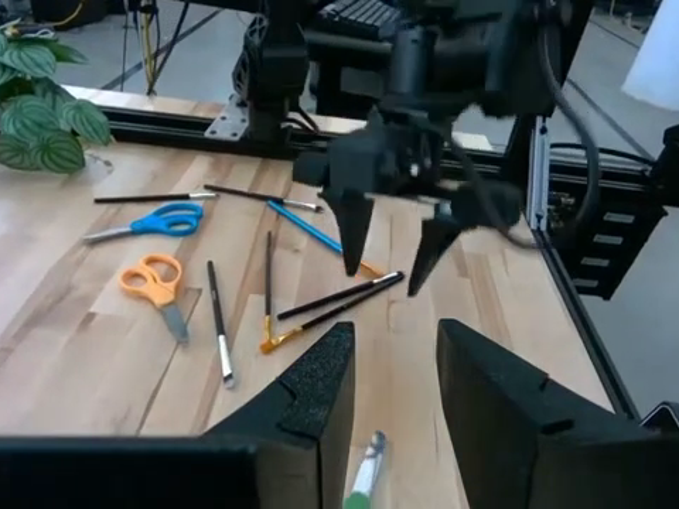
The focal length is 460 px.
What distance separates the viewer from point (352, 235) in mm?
397

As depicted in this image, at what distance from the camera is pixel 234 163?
637mm

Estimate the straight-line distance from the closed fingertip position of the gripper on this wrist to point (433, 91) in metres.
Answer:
0.27

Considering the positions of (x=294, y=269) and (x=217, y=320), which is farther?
(x=294, y=269)

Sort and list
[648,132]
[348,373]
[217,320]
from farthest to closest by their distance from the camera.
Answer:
[648,132] > [217,320] > [348,373]

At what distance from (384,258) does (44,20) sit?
4.41 meters

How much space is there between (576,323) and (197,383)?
1.168ft

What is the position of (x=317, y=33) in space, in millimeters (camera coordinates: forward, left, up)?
(1030, 49, 496)

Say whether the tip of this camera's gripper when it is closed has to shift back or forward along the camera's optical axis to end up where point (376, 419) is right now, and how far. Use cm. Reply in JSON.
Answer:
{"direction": "forward", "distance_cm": 23.3}

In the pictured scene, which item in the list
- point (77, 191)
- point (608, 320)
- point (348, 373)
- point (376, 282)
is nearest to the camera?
point (348, 373)

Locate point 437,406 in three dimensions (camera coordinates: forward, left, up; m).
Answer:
(0.355, -0.077, -0.119)

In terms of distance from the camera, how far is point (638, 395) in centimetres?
143.9

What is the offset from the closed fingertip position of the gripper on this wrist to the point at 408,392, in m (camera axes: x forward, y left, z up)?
(0.254, -0.041, -0.090)

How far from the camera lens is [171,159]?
628 millimetres

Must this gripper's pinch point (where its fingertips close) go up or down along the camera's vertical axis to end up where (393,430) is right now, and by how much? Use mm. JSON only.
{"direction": "down", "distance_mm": 110}

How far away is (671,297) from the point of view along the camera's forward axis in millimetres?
1851

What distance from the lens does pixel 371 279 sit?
0.47 metres

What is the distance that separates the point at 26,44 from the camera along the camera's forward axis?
54.9cm

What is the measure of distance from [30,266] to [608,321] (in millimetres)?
1840

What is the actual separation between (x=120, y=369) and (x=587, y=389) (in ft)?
1.25

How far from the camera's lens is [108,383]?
0.35m

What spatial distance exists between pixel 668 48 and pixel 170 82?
3623 millimetres

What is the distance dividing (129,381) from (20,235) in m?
0.24

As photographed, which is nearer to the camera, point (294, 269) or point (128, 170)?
point (294, 269)

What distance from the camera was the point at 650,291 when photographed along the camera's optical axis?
1.86 m

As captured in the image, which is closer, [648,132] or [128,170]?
[128,170]

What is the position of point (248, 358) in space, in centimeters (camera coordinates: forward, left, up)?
(37.7, 7.5, -8.5)
